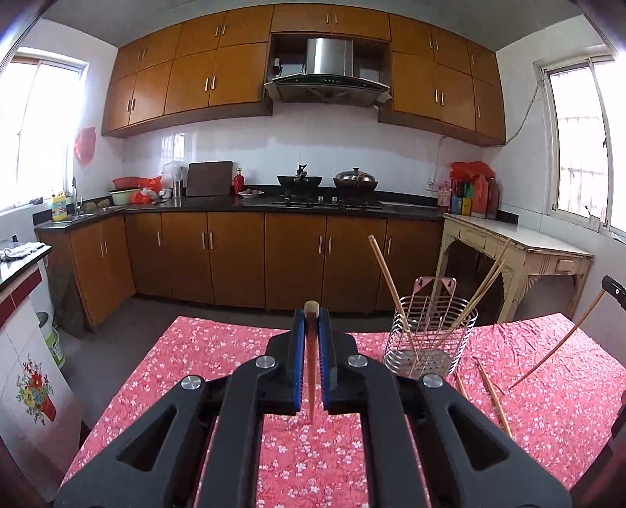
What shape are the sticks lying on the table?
They are long, thin and straight, like rods.

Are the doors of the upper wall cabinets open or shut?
The upper cabinet doors are shut.

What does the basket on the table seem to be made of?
It seems to be made of metal wire.

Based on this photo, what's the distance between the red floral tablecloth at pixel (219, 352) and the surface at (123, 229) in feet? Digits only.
5.3

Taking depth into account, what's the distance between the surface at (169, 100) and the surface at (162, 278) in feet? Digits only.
4.5

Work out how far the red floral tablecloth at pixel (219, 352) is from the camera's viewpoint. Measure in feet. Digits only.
1.3

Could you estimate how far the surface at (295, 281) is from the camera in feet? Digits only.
5.0

